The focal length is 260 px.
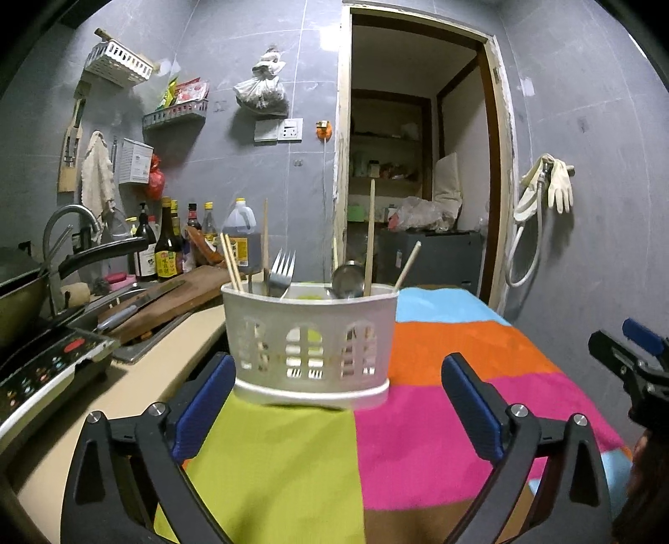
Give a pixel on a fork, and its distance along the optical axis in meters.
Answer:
(281, 268), 0.307 meters

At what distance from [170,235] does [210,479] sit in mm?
746

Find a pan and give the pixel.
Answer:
(25, 293)

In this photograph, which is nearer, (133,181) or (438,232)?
(133,181)

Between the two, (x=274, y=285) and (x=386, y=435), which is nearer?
(x=386, y=435)

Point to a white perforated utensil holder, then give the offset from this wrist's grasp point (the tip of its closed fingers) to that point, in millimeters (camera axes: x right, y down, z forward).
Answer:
(310, 345), offset (-24, 26, 109)

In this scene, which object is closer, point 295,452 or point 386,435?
point 295,452

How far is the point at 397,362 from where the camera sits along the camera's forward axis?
1.147 ft

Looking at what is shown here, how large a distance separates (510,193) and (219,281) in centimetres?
110.9

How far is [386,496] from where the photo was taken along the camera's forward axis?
0.486 ft

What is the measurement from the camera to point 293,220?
86.8cm

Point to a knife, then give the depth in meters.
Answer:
(138, 304), 0.454 meters

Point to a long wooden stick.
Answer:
(370, 239)

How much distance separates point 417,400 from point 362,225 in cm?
194.2

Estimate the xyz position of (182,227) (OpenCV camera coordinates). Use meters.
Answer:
(-0.584, -0.208, 0.836)

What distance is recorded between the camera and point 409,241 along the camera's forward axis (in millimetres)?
1265

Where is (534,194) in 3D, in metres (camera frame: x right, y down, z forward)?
(0.752, -0.333, 0.717)

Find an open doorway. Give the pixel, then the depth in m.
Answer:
(414, 176), 2.056 m

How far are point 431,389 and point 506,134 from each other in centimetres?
110.9

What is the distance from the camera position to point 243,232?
782mm

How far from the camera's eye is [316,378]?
0.248 metres

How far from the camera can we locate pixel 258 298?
0.232 m

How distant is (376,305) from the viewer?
24.1cm
